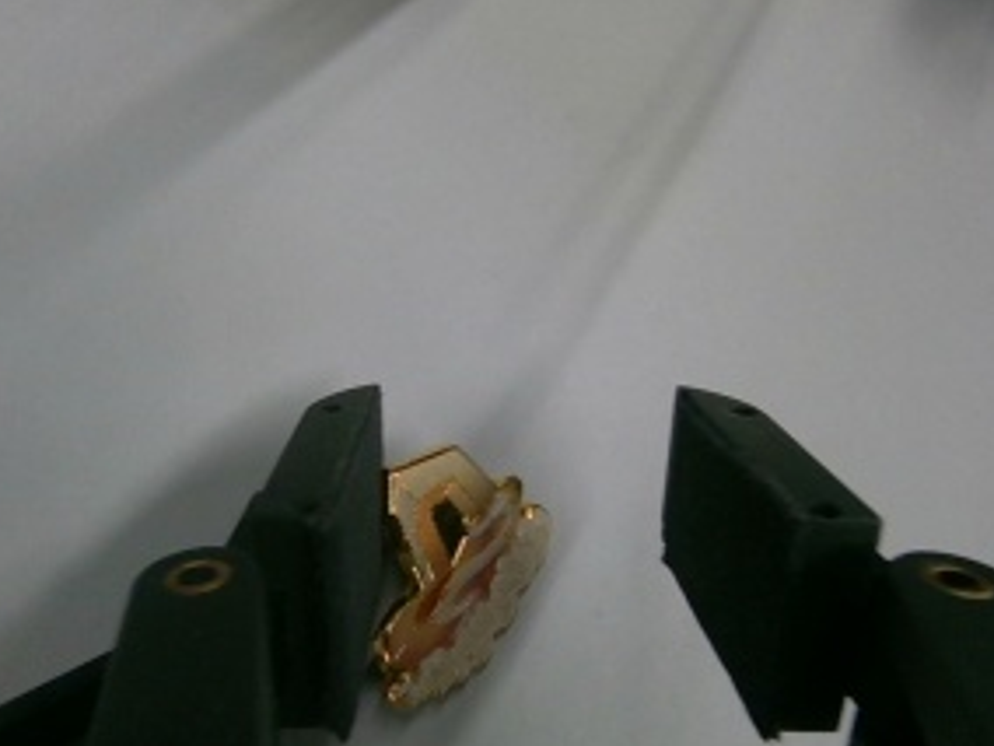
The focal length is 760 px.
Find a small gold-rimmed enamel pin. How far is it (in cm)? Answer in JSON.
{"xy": [470, 530], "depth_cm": 10.9}
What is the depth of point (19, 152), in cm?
11.5
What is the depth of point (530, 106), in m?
0.171
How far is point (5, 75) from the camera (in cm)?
11.9
